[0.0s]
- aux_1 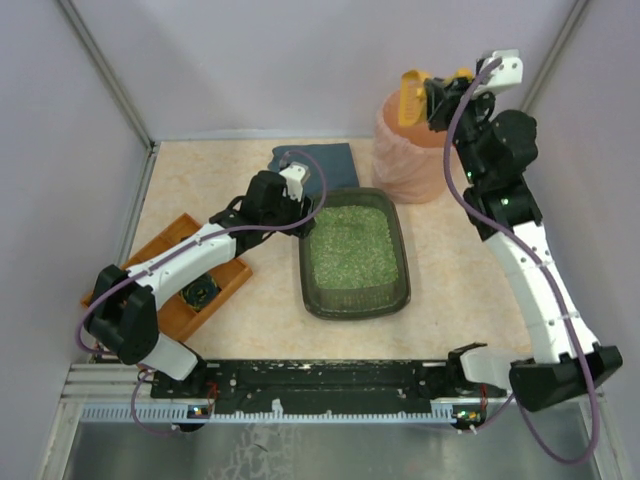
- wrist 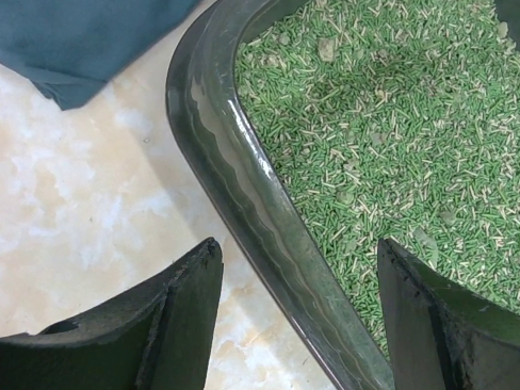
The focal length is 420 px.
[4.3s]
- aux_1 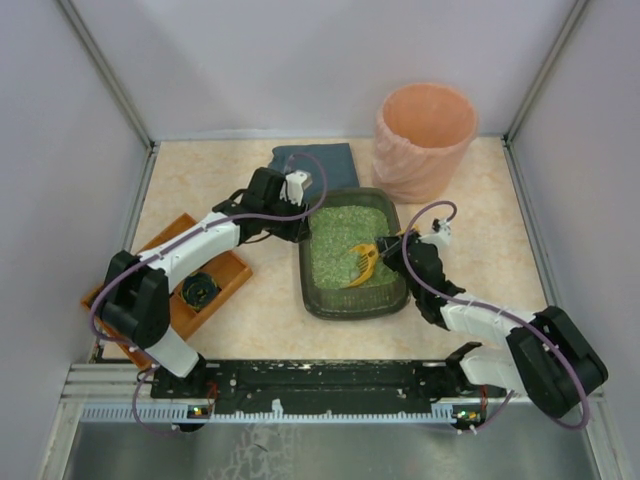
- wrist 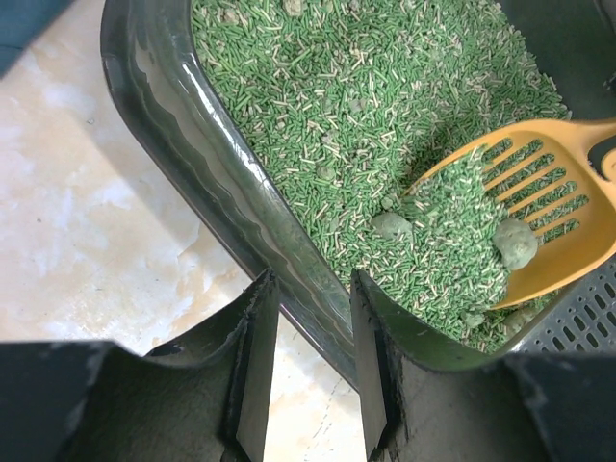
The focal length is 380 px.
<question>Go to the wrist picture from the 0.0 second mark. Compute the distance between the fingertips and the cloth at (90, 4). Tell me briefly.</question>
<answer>21.5 centimeters, roughly.</answer>
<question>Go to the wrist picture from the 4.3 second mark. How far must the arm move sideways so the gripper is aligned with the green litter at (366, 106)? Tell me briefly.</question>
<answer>Maybe 3.0 centimeters right.</answer>
